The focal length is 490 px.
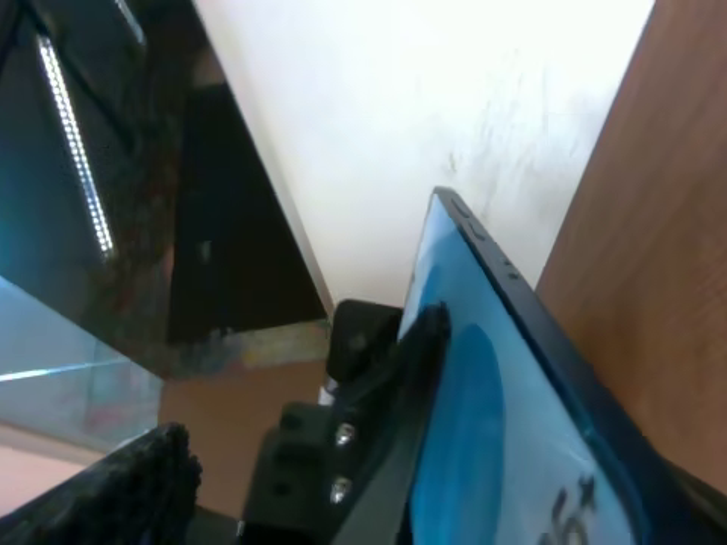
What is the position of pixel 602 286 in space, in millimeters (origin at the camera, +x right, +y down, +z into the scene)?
(308, 19, 614)

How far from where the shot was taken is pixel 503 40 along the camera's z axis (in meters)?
0.441

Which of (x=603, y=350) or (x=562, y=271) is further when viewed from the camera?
(x=562, y=271)

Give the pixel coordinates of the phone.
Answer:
(523, 395)

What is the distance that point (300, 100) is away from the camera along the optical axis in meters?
0.483

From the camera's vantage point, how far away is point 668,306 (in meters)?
0.464

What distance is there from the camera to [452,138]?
54.4 cm

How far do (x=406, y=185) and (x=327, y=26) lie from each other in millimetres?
230

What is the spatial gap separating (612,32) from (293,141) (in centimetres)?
33.1

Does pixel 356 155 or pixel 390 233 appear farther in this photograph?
pixel 390 233

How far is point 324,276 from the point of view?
779 millimetres

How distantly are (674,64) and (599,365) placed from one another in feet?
1.302

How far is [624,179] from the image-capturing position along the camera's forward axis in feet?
1.697

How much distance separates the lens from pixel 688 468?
461 mm

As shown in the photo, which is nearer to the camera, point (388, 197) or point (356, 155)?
point (356, 155)

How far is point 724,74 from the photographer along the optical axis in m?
0.349

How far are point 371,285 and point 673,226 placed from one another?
46.6 cm

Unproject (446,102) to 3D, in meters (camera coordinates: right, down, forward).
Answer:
(0.085, -0.175, 0.498)
